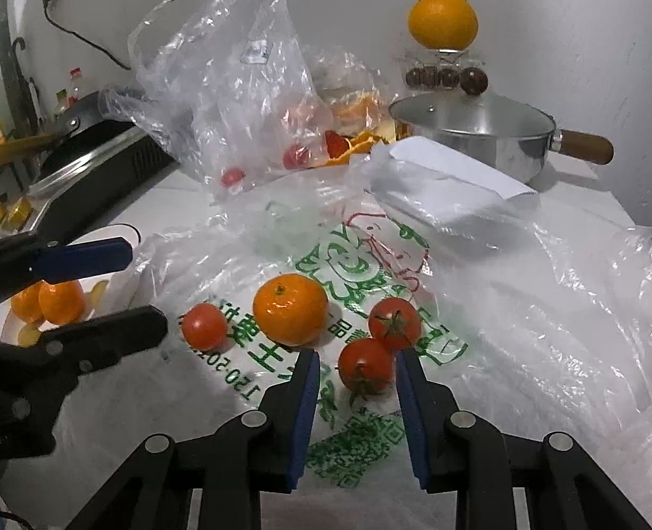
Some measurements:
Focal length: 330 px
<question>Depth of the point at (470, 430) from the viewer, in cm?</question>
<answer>6.8cm</answer>
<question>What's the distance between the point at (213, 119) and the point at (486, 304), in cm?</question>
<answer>31.5cm</answer>
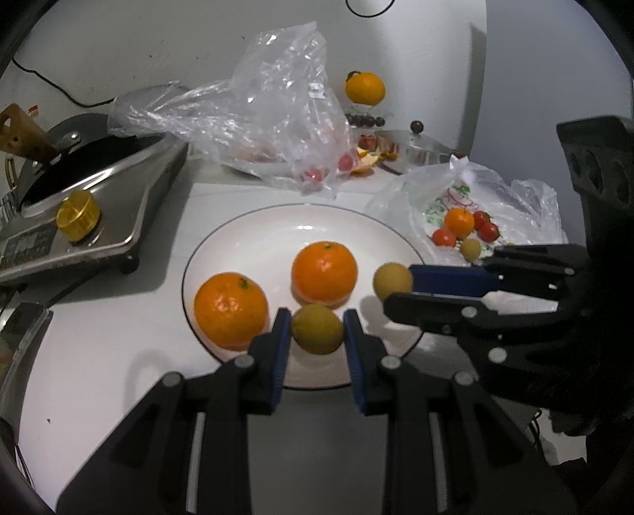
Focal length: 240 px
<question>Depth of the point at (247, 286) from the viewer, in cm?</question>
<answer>12.9cm</answer>
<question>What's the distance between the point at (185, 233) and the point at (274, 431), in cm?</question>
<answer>22.2cm</answer>
